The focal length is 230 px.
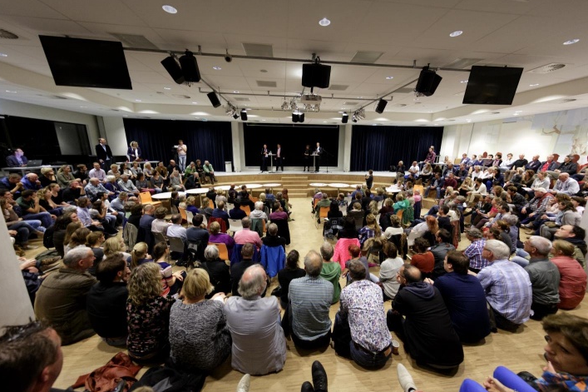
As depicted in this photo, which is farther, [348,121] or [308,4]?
[348,121]

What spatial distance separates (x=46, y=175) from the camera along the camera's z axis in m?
6.83

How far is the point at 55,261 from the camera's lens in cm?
371

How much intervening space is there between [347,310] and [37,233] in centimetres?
706

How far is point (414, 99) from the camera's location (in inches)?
311

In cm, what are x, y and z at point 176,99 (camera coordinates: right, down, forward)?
(-447, -373, 940)

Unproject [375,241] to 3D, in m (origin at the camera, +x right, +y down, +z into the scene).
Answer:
(1.39, 0.77, 3.84)

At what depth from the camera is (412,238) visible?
4540 millimetres

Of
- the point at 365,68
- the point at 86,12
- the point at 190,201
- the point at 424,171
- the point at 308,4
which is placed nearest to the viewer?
the point at 308,4

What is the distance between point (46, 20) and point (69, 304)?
150 inches

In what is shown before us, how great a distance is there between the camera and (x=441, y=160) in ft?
48.3

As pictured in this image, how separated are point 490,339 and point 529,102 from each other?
7666 millimetres

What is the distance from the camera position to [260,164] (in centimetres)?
1509

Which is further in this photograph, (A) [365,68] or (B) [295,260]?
(A) [365,68]

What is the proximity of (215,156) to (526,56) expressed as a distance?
13.9 m

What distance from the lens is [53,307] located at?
2380 mm

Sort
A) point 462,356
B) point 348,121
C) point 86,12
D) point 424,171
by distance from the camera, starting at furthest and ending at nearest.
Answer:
point 348,121 > point 424,171 > point 86,12 > point 462,356

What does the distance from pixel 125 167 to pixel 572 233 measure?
12.2 m

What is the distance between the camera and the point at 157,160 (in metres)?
14.3

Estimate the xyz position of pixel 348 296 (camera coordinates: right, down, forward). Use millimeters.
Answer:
(507, 925, 2111)

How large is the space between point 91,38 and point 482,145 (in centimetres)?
1520

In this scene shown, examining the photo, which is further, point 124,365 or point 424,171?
point 424,171

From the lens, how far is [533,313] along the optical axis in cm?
252
